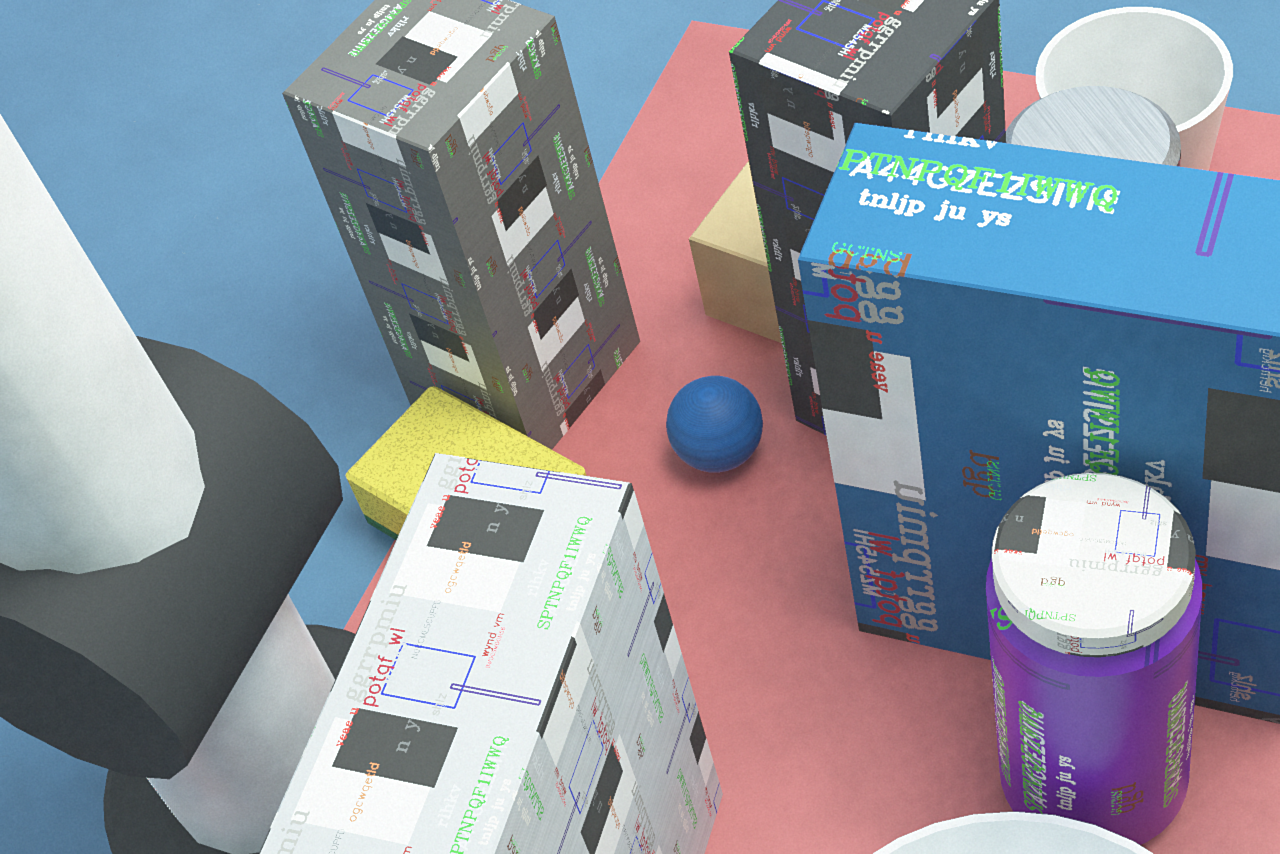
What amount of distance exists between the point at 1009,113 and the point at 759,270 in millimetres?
174

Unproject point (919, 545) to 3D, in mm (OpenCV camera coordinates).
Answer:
(100, 42, 751)

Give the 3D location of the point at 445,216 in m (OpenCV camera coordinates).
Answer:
(-0.071, -0.077, 0.773)

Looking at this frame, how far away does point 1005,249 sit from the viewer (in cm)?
63.5

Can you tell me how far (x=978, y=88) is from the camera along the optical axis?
73.4 centimetres

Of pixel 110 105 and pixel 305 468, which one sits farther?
pixel 110 105

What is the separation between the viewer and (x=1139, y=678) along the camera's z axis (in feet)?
2.120

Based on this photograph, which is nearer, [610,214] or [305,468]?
[305,468]

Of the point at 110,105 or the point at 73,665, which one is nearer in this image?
the point at 73,665

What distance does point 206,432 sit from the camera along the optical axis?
0.651 metres

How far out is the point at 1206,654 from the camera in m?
0.741

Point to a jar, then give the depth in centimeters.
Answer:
(1095, 653), 63.7 centimeters

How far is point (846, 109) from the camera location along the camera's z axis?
702mm

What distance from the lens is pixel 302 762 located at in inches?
23.12

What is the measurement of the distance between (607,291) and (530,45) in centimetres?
14.2

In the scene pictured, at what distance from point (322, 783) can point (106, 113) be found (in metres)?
0.595

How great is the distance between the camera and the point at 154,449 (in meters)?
0.617

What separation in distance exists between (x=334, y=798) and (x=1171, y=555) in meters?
0.262
